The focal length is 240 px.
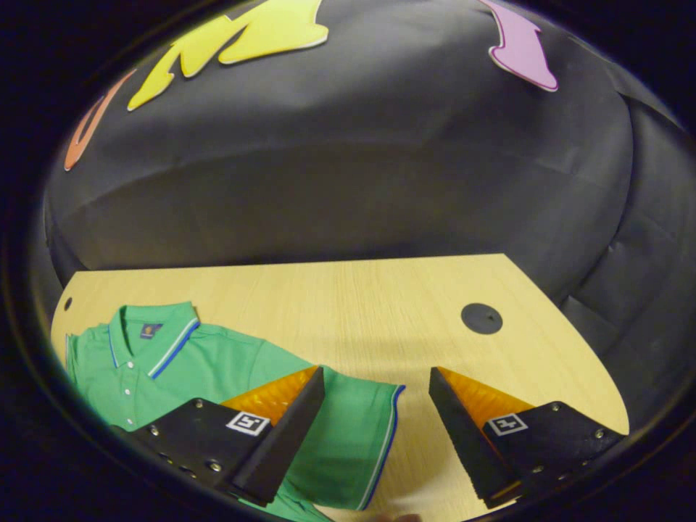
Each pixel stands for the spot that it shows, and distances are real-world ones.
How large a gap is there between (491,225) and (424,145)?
194 mm

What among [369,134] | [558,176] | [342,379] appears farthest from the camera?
[558,176]

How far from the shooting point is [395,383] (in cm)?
17.2

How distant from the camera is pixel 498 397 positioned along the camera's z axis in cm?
8.0

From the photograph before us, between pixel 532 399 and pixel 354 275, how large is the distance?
27.3 cm

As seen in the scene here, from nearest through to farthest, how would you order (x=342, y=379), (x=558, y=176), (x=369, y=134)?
(x=342, y=379)
(x=369, y=134)
(x=558, y=176)

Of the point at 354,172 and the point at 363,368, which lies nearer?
the point at 363,368

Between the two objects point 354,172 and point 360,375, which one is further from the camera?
point 354,172

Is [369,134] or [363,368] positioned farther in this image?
[369,134]

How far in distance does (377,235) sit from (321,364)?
0.705 ft

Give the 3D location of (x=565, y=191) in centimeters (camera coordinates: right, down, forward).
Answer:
(39.7, -15.7, 27.3)

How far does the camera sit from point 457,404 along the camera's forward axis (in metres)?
0.09

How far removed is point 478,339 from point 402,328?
8.5cm

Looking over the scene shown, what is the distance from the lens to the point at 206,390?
0.488 ft

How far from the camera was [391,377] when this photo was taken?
0.585 feet

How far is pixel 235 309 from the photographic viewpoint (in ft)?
0.82

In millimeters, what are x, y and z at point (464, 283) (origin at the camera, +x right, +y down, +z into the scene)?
(156, 35, 287)

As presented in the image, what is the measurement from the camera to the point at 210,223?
0.29 meters

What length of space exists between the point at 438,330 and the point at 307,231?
0.723 feet

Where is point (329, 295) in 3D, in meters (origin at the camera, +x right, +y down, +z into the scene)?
(-0.022, 0.046, 0.274)

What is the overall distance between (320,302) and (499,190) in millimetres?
319

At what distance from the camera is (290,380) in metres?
0.12

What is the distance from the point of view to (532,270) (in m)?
0.39
